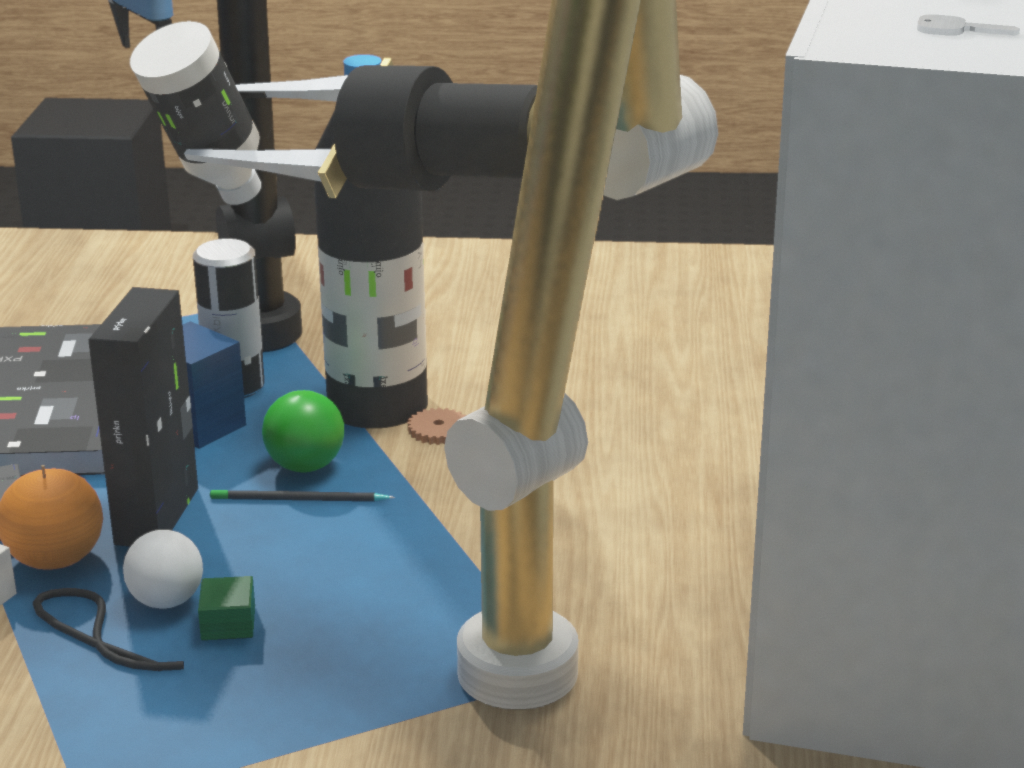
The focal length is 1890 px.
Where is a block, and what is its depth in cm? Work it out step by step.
Position in the image: (226, 608)
Edges: (226, 577), (226, 638)
Size in the image = 638 − 577 = 61 px
True size ≈ 4.5 cm
Depth = focal length × true size ÷ size in the image = 1890 × 4.5 ÷ 61 = 139.4 cm
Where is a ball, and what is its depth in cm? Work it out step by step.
Position in the image: (303, 431)
Edges: (262, 431), (343, 431)
Size in the image = 343 − 262 = 81 px
True size ≈ 6.5 cm
Depth = focal length × true size ÷ size in the image = 1890 × 6.5 ÷ 81 = 151.7 cm
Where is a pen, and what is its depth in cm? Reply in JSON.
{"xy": [297, 495], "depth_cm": 150.6}
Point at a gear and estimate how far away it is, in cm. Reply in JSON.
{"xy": [432, 425], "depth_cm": 160.3}
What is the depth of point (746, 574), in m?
1.413
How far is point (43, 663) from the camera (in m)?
1.319
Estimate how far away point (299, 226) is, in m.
3.833
